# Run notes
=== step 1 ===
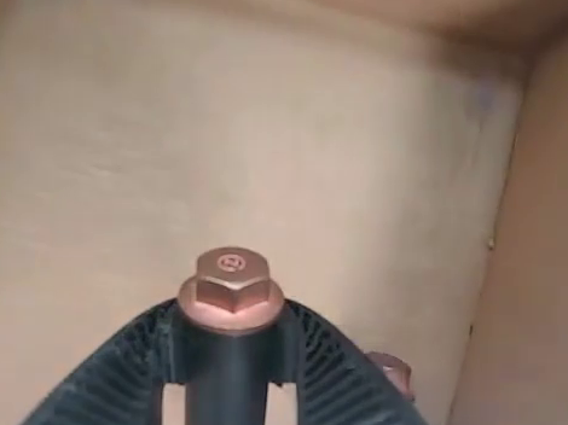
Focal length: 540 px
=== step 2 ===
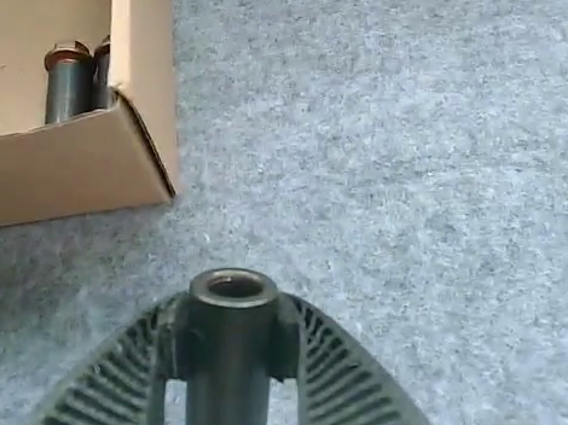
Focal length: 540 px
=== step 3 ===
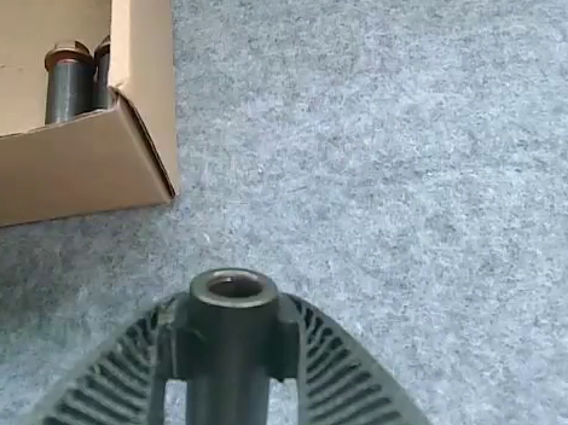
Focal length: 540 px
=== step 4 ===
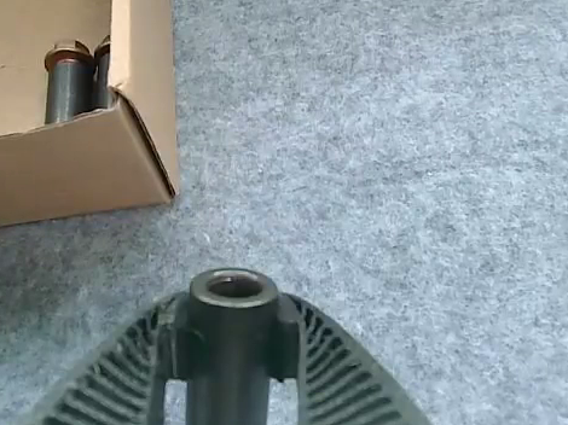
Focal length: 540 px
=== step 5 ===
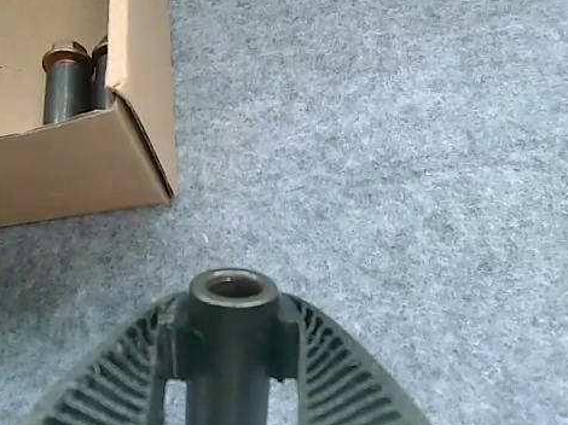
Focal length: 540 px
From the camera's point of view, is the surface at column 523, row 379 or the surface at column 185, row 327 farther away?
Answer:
The surface at column 523, row 379.
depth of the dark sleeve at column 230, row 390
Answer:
11.6 centimetres.
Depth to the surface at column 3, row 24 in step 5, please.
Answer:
26.4 centimetres.
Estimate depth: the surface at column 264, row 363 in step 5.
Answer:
11.7 centimetres.
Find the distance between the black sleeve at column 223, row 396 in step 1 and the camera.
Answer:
11.4 centimetres.
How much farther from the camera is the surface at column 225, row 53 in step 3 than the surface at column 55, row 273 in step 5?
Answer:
4.2 centimetres.
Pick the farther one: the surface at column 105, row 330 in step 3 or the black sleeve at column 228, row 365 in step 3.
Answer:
The surface at column 105, row 330 in step 3.
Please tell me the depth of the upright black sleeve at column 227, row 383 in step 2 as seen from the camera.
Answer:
11.4 centimetres.
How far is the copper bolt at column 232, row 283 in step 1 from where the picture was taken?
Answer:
10.6 centimetres.
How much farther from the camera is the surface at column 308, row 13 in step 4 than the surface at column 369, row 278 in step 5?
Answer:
6.1 centimetres.
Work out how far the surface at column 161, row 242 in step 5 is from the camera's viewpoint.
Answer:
20.5 centimetres.
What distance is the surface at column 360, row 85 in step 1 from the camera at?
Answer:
17.7 centimetres.
